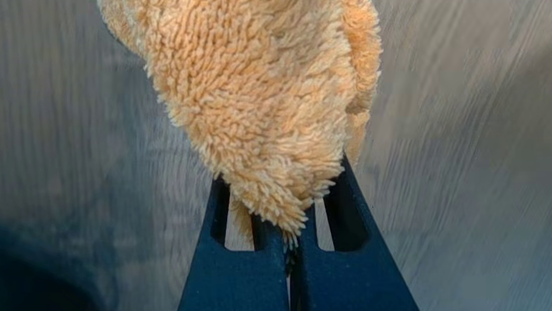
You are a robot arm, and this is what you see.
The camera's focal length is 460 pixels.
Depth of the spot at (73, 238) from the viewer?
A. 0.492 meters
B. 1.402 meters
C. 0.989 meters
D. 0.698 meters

A

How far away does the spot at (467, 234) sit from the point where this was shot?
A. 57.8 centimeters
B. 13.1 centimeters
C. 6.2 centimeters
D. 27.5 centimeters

A

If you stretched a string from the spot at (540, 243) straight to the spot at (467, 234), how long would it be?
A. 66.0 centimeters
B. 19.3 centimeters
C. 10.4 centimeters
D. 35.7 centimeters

C

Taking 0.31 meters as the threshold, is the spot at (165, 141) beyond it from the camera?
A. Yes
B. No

A

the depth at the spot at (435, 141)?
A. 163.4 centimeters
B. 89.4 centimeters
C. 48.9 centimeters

C

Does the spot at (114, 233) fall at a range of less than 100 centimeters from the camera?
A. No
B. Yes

B

